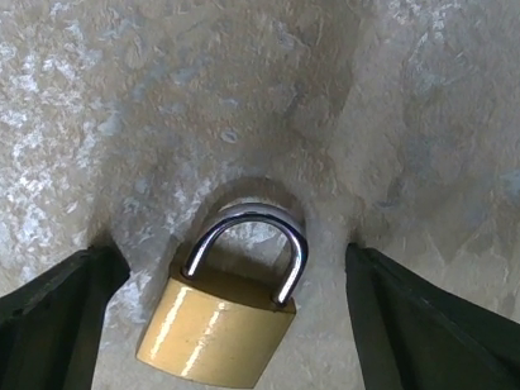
Do you know how wide the brass padlock located at (x=219, y=323) is in inches? Number only.
1.4
What's the depth to the brass padlock located at (x=219, y=323) in inches? Number only.
5.7
